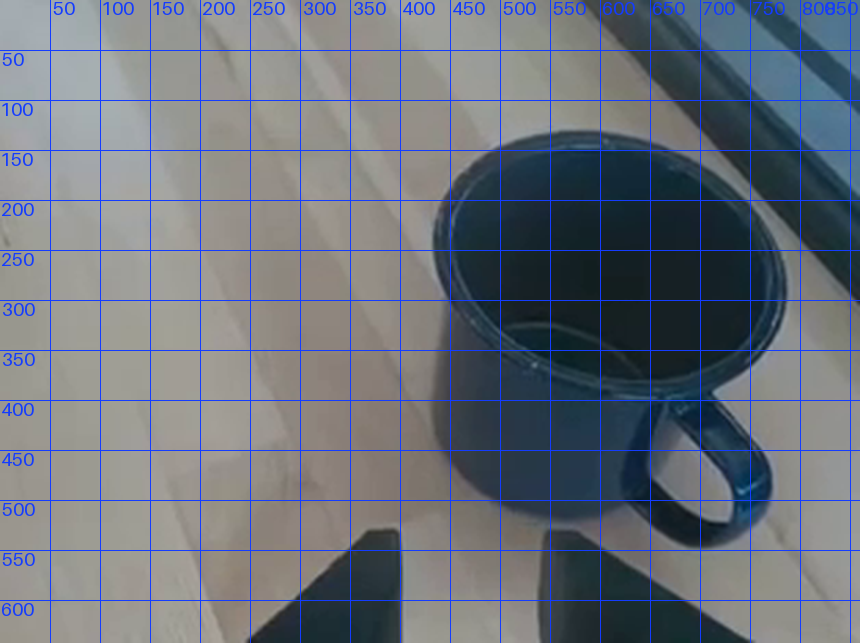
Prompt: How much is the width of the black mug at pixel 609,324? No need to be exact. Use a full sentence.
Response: Measured across, the black mug at pixel 609,324 comes to 9 cm.

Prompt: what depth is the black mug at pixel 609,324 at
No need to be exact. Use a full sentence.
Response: In this image, the depth of the black mug at pixel 609,324 is roughly 33 cm.

